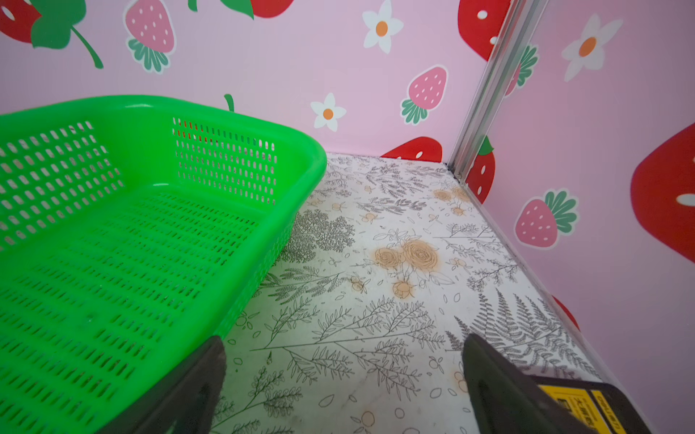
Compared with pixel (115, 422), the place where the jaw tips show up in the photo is higher.
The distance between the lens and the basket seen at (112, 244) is 237 millimeters.
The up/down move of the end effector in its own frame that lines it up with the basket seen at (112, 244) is 46 millimeters down.
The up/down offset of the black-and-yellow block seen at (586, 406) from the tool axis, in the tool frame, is 93 millimeters down.
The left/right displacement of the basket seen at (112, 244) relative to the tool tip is 222 millimeters to the left.
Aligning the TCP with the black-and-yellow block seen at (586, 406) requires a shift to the right.
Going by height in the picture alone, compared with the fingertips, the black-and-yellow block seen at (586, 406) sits lower.
